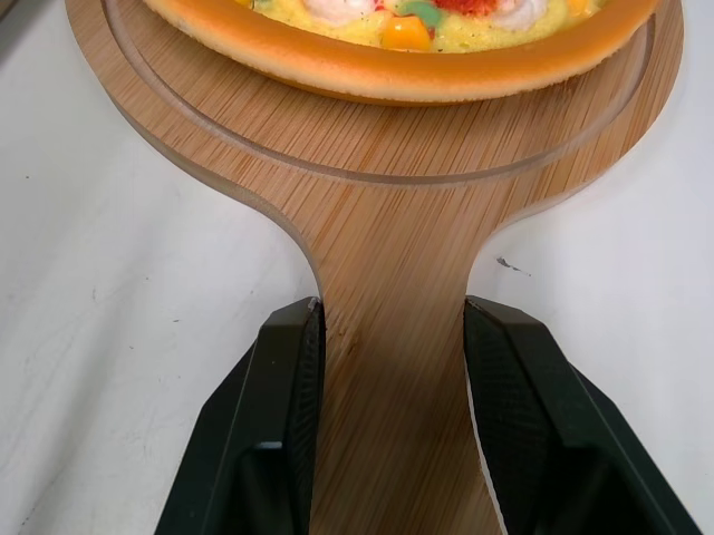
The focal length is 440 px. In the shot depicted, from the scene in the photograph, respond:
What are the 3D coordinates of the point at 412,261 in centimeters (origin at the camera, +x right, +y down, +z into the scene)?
(1.2, -0.2, 10.2)

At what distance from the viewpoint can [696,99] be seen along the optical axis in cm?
14.4

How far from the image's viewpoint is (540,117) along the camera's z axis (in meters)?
0.121

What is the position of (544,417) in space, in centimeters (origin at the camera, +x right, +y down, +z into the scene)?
(2.6, 2.1, 6.1)

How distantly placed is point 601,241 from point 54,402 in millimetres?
142

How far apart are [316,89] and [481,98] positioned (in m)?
0.042

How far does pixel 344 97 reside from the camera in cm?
11.2

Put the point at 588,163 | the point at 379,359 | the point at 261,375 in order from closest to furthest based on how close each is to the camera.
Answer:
the point at 261,375
the point at 379,359
the point at 588,163

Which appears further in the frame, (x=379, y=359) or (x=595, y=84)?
(x=595, y=84)

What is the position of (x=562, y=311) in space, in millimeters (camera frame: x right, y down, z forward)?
(53, 11, 113)

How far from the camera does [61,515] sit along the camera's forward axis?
0.086 m

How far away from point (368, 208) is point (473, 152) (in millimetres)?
33

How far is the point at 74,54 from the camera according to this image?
12.5 centimetres

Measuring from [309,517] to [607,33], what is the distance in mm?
132

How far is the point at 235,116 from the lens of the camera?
11.3cm

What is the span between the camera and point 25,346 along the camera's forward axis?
9.7cm

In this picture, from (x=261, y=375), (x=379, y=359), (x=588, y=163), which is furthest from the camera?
(x=588, y=163)

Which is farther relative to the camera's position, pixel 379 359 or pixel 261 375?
pixel 379 359

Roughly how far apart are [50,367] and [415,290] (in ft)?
0.273

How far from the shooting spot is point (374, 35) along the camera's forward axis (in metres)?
0.107

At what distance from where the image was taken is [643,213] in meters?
0.126

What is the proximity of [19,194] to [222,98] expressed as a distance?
58 millimetres

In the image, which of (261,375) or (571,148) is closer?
(261,375)
